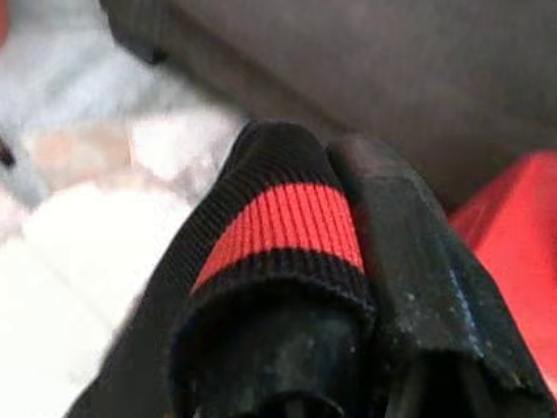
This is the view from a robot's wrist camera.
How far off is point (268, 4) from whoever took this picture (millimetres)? The depth is 746 millimetres.
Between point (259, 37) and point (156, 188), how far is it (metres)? ~0.329 metres
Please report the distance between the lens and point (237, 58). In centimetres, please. It's 89.2 centimetres away.
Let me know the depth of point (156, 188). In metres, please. 0.943 metres or so.
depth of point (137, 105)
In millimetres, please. Approximately 1041 millimetres.
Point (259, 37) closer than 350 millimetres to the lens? No.
